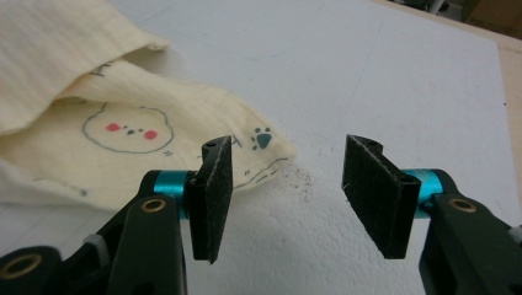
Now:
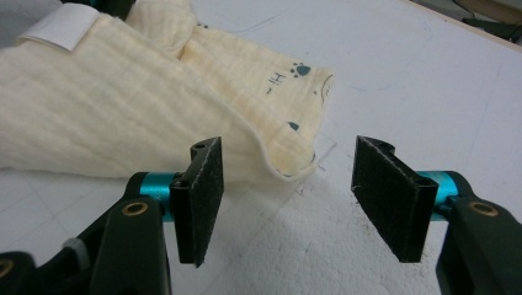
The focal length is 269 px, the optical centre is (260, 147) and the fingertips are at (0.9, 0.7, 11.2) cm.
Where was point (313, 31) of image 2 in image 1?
[211, 14]
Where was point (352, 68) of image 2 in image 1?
[248, 41]
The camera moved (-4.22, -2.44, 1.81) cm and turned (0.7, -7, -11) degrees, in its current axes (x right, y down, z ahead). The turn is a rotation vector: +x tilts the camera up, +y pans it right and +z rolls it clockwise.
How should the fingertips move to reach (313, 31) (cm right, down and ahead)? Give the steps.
Match in image 1: (211, 14)
Lens distortion: small
Without the rotation = (211, 14) rotated by (-0.7, 7, 11) degrees = (270, 16)
Shift in x = 270 - 313 = -43 px
Pixels from centre = 270 - 260 = 10 px
Depth = (focal length · move right - pixels from centre · move ahead) / shift = (269 · (-4.22) - 10 · 1.81) / (-43) = (-1135.18 - 18.1) / (-43) = -1153.28 / (-43) = 26.8 cm
Right of the camera = (x - centre x) · depth / focal length = (313 - 260) · 26.8 / 269 = 5.3 cm
Down from the camera = (y - centre y) · depth / focal length = (31 - 147) · 26.8 / 269 = -11.6 cm
From the fingertips = (right, down, depth) - fingertips = (5.3, -11.6, 26.8) - (0.9, 0.7, 11.2) = (4.4, -12.3, 15.6) cm
If I closed now, would that point be between the fingertips? no
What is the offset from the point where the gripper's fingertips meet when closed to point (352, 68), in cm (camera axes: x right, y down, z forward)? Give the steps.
Match in image 1: (248, 41)
Lens distortion: small
Without the rotation = (248, 41) rotated by (-0.7, 7, 11) degrees = (301, 47)
Shift in x = 301 - 352 = -51 px
Pixels from centre = 301 - 260 = 41 px
Depth = (focal length · move right - pixels from centre · move ahead) / shift = (269 · (-4.22) - 41 · 1.81) / (-51) = (-1135.18 - 74.21) / (-51) = -1209.39 / (-51) = 23.7 cm
Right of the camera = (x - centre x) · depth / focal length = (352 - 260) · 23.7 / 269 = 8.1 cm
Down from the camera = (y - centre y) · depth / focal length = (68 - 147) · 23.7 / 269 = -7.0 cm
From the fingertips = (right, down, depth) - fingertips = (8.1, -7.0, 23.7) - (0.9, 0.7, 11.2) = (7.2, -7.7, 12.5) cm
If I closed now, would that point be between the fingertips? no
